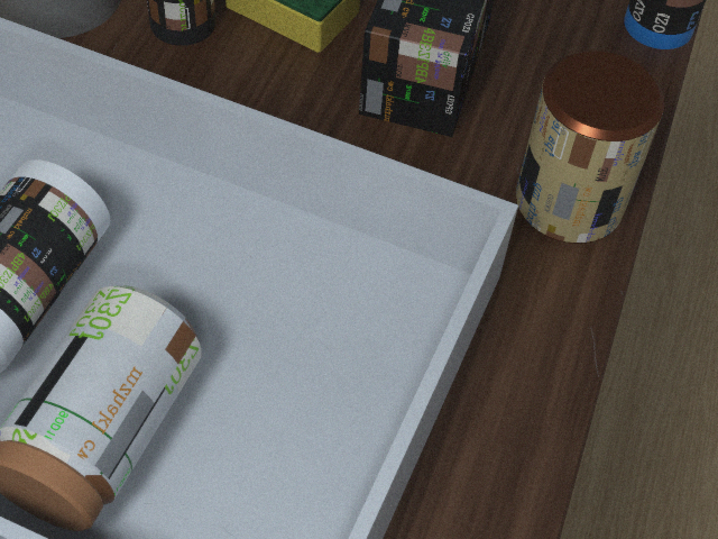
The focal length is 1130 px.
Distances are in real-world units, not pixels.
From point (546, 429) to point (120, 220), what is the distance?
12.00 inches

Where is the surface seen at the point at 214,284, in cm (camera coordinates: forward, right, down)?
(71.6, -9.1, 1.0)

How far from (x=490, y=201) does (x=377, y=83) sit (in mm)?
152

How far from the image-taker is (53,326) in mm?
693

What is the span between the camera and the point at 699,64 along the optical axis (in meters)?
2.190

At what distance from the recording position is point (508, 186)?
0.777m

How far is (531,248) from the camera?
748 mm

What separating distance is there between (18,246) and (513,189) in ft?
1.082

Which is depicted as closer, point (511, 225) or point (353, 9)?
point (511, 225)

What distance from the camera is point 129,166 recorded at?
0.768 metres

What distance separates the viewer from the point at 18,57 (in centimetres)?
75.5

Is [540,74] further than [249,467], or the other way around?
[540,74]

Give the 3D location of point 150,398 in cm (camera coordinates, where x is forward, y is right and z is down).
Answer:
(60.8, -11.2, 6.9)

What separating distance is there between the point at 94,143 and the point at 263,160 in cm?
13.1

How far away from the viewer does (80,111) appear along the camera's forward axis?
0.773m

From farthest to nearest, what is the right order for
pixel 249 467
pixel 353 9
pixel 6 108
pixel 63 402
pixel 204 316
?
1. pixel 353 9
2. pixel 6 108
3. pixel 204 316
4. pixel 249 467
5. pixel 63 402

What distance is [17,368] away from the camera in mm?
674
